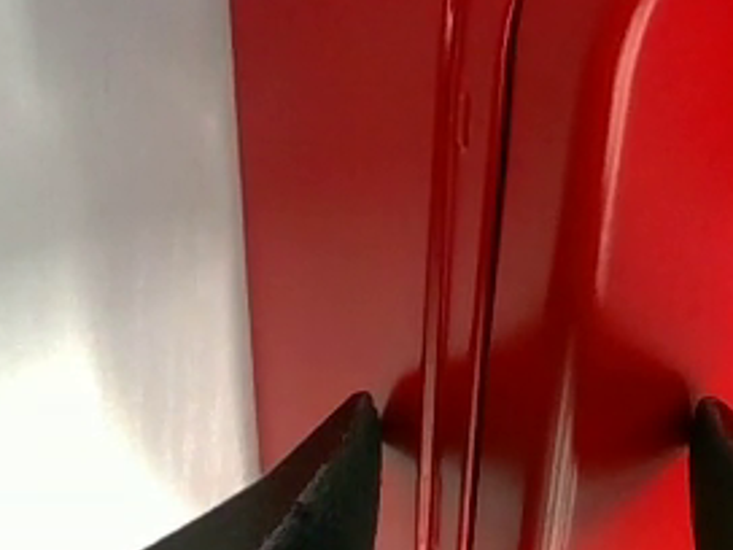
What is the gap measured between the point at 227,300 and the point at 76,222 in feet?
0.10

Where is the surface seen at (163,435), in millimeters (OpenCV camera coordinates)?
(-33, 27, 186)

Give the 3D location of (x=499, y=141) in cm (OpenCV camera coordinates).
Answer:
(1.4, -1.4, 11.4)

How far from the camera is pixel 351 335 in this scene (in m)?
0.15

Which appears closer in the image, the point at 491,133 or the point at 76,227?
the point at 491,133

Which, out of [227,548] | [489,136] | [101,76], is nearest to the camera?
[227,548]

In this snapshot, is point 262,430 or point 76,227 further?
point 262,430

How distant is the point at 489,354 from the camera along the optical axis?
125 millimetres

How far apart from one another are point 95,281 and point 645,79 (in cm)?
9.3

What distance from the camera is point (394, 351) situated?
142 millimetres

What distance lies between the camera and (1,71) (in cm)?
14.3

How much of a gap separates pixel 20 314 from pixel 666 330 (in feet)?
0.30

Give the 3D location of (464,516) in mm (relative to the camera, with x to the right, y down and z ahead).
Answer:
(13, 31, 137)

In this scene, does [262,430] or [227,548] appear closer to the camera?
[227,548]

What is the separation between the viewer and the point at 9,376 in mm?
165

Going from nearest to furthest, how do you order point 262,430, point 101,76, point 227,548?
1. point 227,548
2. point 101,76
3. point 262,430

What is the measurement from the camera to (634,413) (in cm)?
12.9

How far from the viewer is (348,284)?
14.7cm

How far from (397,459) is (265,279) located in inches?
1.54

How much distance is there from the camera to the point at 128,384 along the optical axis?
0.580ft

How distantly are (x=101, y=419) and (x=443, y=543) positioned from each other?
63 millimetres

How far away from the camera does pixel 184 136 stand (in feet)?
0.53
